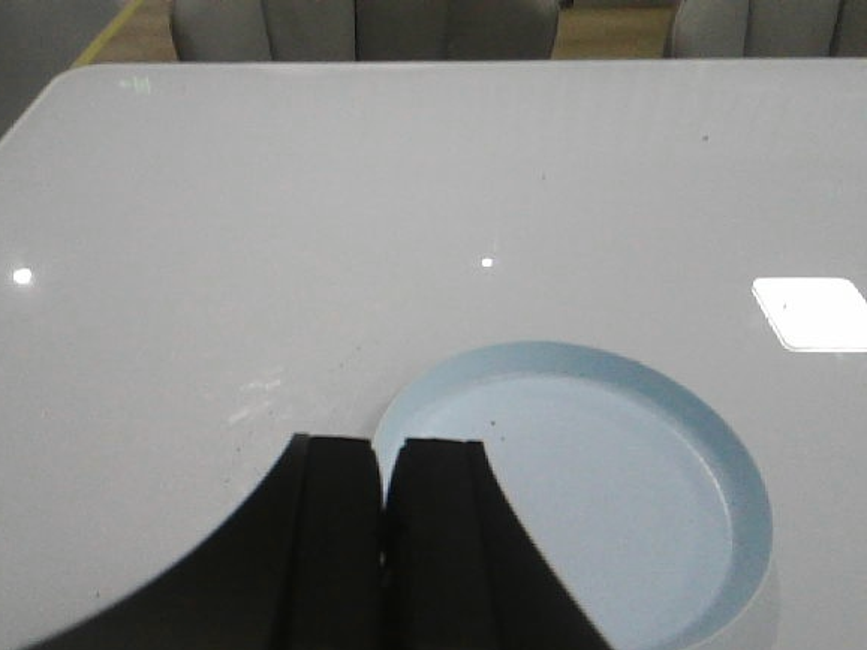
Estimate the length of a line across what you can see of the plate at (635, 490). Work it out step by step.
Actual size: about 18.8 cm
Opposite edges: (442, 362), (752, 596)
Apparent size = sqrt((752 - 442)^2 + (596 - 362)^2) = 388 px
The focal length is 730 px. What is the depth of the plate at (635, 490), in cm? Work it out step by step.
Depth = focal length * actual size / apparent size = 730 * 18.8 / 388 = 35.4 cm
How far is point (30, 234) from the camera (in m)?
0.547
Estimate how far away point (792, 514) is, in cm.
35.7
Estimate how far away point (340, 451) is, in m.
0.108
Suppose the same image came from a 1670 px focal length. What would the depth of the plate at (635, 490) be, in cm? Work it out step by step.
Depth = focal length * actual size / apparent size = 1670 * 18.8 / 388 = 80.9 cm
